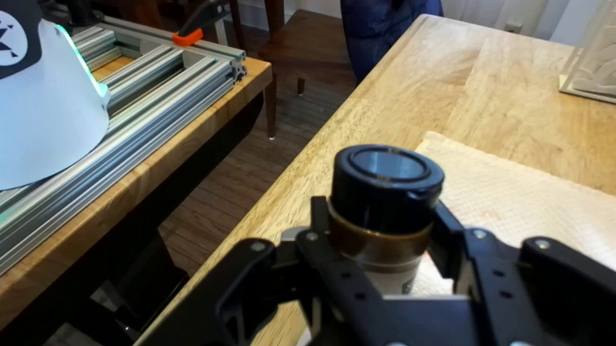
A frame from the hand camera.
How long would a straight line from the bottle at (x=380, y=243) to point (x=11, y=273) be?
Answer: Approx. 30.0 centimeters
Point (x=123, y=139) closer than the bottle at (x=380, y=243)? Yes or no?
Answer: No
What distance is point (x=188, y=258) from the camera at?
Answer: Approx. 125.8 centimeters
Estimate the distance from the camera to point (x=11, y=273).
Answer: Approx. 27.6 centimeters
